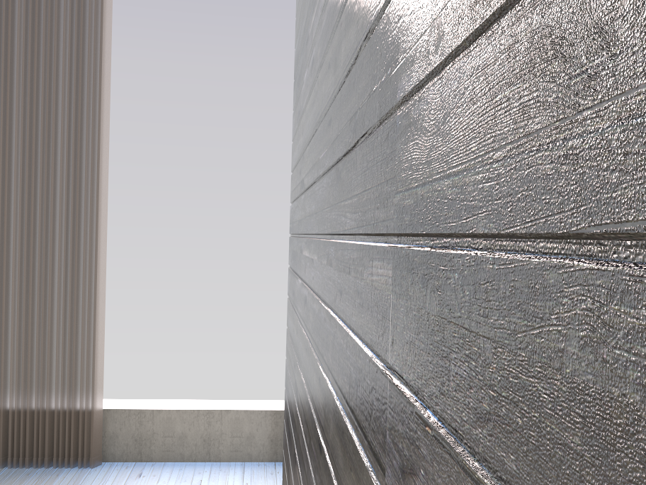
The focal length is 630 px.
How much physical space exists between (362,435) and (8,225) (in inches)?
105

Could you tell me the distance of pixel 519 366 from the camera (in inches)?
12.3

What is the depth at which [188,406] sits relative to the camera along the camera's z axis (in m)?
3.13

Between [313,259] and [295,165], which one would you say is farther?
[295,165]

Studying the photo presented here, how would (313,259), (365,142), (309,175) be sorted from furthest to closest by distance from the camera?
(309,175), (313,259), (365,142)

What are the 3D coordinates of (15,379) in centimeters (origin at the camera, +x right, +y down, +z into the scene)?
(-144, 64, 292)

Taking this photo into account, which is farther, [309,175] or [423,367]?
[309,175]

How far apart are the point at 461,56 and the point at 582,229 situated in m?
0.22

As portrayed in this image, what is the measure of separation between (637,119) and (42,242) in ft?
10.1

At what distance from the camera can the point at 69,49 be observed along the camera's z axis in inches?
115

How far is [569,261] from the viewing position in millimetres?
268

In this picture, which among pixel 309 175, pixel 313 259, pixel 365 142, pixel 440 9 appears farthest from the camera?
pixel 309 175

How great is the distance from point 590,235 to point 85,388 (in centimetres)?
307

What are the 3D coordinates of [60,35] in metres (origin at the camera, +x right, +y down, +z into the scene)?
(-1.23, -0.97, 2.93)

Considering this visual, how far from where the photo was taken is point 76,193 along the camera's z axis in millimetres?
2937

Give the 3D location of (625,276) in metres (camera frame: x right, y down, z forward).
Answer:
(0.11, 0.01, 0.23)

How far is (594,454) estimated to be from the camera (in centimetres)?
24

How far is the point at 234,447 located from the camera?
10.2ft

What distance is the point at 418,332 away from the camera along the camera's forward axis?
0.51 meters

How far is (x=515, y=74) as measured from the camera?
1.08ft

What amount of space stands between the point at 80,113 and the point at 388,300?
269 centimetres

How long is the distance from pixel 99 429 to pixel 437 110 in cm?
295

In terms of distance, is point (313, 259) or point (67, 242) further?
point (67, 242)
